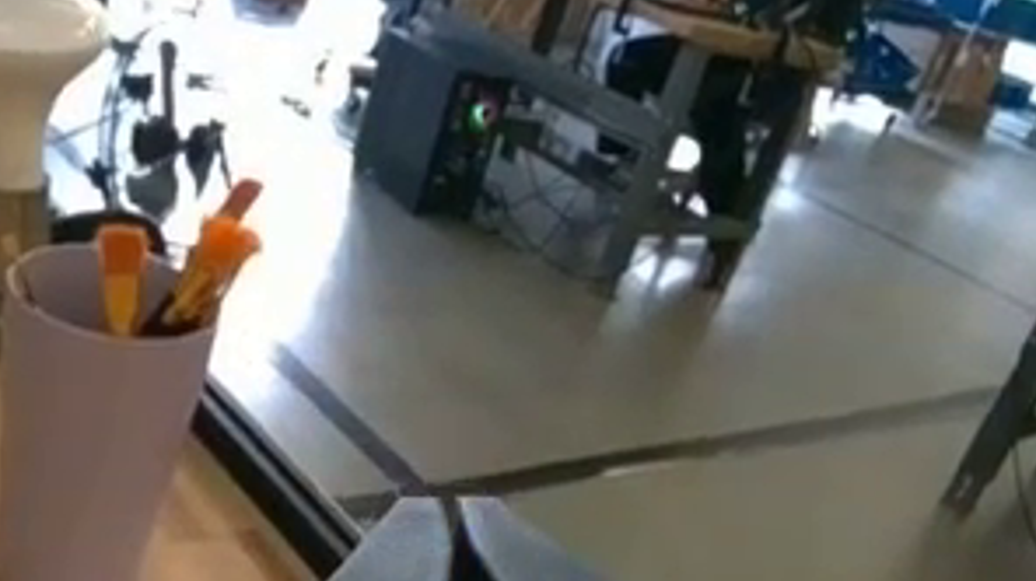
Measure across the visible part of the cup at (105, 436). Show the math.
True size ~ 6.5 cm
Opposite edges: (2, 431), (184, 441)
Apparent size = sqrt((184 - 2)**2 + (441 - 431)**2) = 182 px
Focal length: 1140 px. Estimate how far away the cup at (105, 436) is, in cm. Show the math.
Depth = focal length * true size / apparent size = 1140 * 6.5 / 182 = 40.7 cm
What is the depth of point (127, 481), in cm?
41.3
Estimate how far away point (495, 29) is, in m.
3.864
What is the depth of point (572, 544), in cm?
221.5
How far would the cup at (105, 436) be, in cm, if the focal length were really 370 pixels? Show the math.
Depth = focal length * true size / apparent size = 370 * 6.5 / 182 = 13.2 cm
